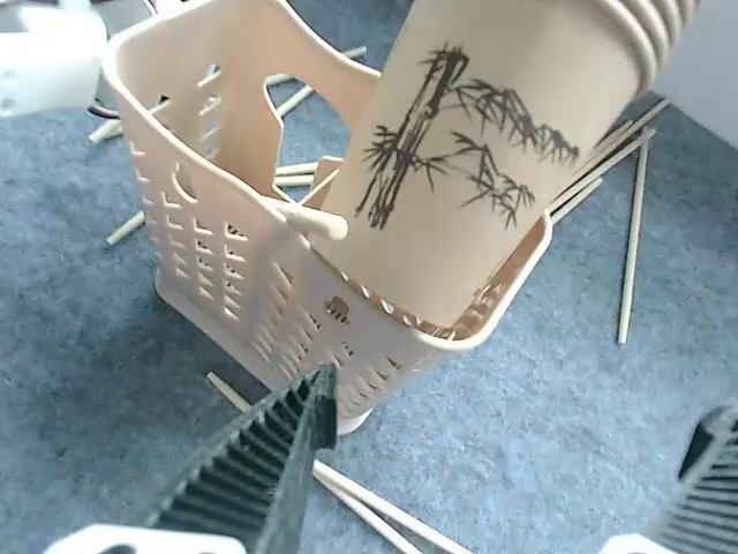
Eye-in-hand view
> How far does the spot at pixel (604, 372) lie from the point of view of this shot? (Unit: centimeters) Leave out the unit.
34.0
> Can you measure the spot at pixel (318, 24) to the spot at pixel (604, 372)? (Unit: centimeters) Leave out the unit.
32.3
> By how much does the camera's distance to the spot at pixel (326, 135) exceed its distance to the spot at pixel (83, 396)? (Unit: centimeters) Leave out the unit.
8.2
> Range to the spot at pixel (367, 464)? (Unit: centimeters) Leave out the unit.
29.6
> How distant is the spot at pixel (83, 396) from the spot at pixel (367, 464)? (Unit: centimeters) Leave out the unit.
15.8
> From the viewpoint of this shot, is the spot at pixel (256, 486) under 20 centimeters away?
Yes.
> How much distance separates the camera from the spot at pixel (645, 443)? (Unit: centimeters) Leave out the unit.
32.8
